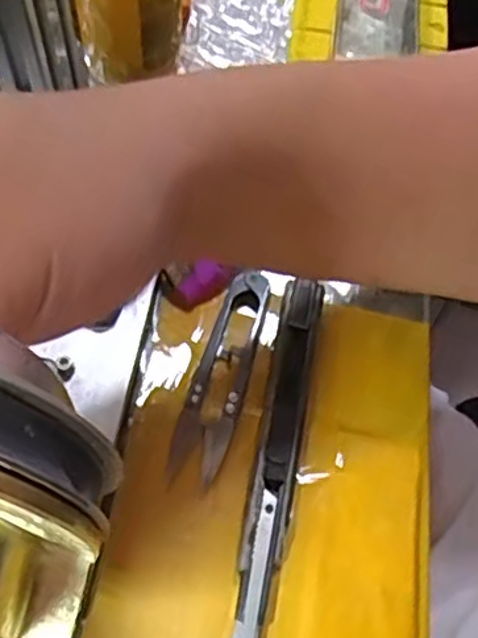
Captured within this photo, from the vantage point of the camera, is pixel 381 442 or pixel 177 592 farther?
pixel 381 442

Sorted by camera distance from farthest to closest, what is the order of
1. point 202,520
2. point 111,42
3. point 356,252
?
point 111,42, point 202,520, point 356,252

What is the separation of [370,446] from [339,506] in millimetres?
30

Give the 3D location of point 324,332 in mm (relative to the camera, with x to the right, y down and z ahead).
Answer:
(38, 6, 329)

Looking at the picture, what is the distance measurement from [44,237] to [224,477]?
16.9 cm

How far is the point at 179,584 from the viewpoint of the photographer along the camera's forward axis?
0.909ft

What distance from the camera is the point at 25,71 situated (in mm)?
290

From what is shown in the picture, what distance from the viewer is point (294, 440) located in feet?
0.992

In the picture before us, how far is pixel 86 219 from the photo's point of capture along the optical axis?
16.4 cm

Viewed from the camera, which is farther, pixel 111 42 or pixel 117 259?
pixel 111 42

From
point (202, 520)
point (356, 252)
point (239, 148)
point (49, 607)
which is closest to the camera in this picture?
point (49, 607)

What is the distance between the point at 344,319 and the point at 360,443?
0.058 metres

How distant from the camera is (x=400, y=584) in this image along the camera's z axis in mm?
287

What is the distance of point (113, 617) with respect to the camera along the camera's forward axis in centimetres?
27.0

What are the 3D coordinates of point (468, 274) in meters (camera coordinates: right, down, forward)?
(0.084, -0.016, 0.276)

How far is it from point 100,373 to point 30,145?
0.148 m

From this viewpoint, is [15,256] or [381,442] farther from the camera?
[381,442]

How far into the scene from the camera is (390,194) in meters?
0.233

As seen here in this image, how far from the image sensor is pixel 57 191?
161 mm

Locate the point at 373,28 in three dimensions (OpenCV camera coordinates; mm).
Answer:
(70, -151, 391)

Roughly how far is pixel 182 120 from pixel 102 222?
0.131 ft

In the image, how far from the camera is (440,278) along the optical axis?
278 millimetres
